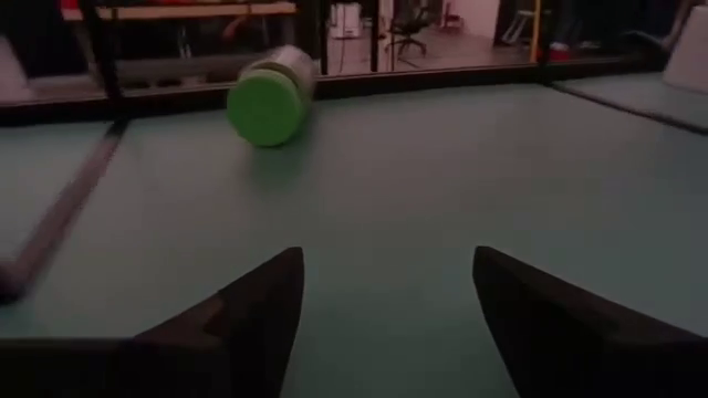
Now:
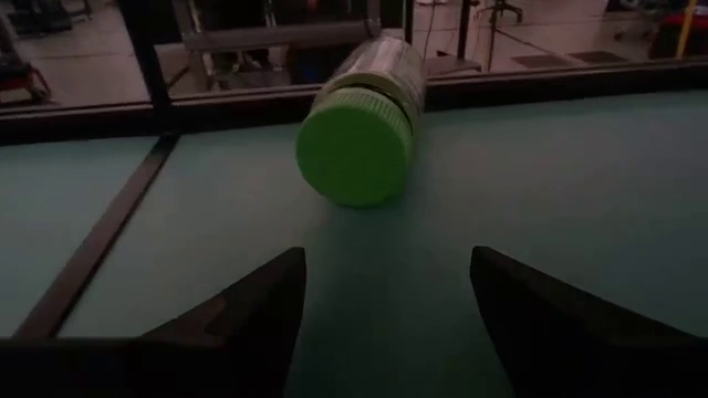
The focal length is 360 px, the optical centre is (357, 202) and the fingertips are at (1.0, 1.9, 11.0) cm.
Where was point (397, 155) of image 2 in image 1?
[293, 109]
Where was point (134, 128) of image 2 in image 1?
[91, 115]
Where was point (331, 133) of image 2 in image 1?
[251, 96]
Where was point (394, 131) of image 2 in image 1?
[290, 93]
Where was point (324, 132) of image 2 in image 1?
[246, 95]
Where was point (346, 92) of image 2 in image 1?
[261, 71]
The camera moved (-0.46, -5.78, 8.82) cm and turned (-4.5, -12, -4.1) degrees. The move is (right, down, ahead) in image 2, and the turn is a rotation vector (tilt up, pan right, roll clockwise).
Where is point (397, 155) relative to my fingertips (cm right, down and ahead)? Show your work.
Same point in image 1: (293, 109)
Lens distortion: small
Corrected for the turn = (293, 109) rotated by (4.5, 12, 4.1) degrees = (376, 78)
Disparity in y = 78 - 155 = -77 px
Pixels from centre = 78 - 202 = -124 px
Depth = (focal length * move down - pixels from centre * move ahead) / disparity = (360 * (-5.78) - (-124) * 8.82) / (-77) = (-2080.8 - (-1093.68)) / (-77) = -987.12 / (-77) = 12.8 cm
Right of the camera = (x - centre x) * depth / focal length = (397 - 357) * 12.8 / 360 = 1.4 cm
Down from the camera = (y - centre y) * depth / focal length = (155 - 202) * 12.8 / 360 = -1.7 cm
Offset = (right, down, depth) - fingertips = (1.4, -1.7, 12.8) - (1.0, 1.9, 11.0) = (0.4, -3.6, 1.8) cm
Between the fingers? no
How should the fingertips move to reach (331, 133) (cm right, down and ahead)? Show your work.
Same point in image 1: (251, 96)
Lens distortion: small
Corrected for the turn = (251, 96) rotated by (4.5, 12, 4.1) degrees = (336, 64)
Disparity in y = 64 - 133 = -69 px
Pixels from centre = 64 - 202 = -138 px
Depth = (focal length * move down - pixels from centre * move ahead) / disparity = (360 * (-5.78) - (-138) * 8.82) / (-69) = (-2080.8 - (-1217.16)) / (-69) = -863.64 / (-69) = 12.5 cm
Right of the camera = (x - centre x) * depth / focal length = (331 - 357) * 12.5 / 360 = -0.9 cm
Down from the camera = (y - centre y) * depth / focal length = (133 - 202) * 12.5 / 360 = -2.4 cm
Offset = (right, down, depth) - fingertips = (-0.9, -2.4, 12.5) - (1.0, 1.9, 11.0) = (-1.9, -4.3, 1.5) cm
Between the fingers? no
